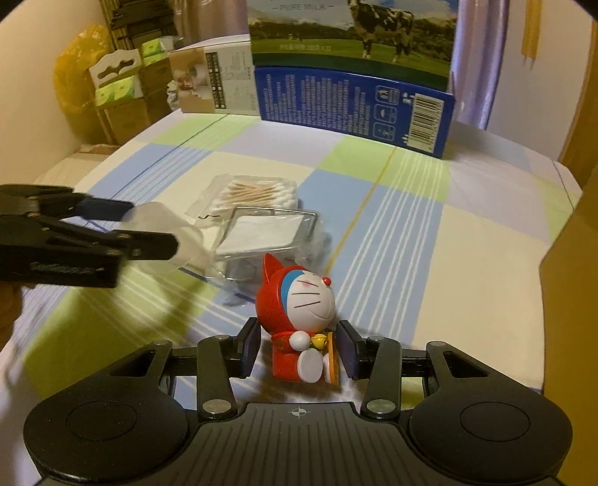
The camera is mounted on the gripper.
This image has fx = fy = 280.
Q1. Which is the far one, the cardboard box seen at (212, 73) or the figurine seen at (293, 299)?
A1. the cardboard box

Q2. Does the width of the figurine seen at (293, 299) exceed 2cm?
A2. yes

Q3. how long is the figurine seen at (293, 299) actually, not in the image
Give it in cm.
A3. approximately 5.5cm

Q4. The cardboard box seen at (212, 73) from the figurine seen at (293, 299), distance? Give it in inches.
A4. approximately 17.0in

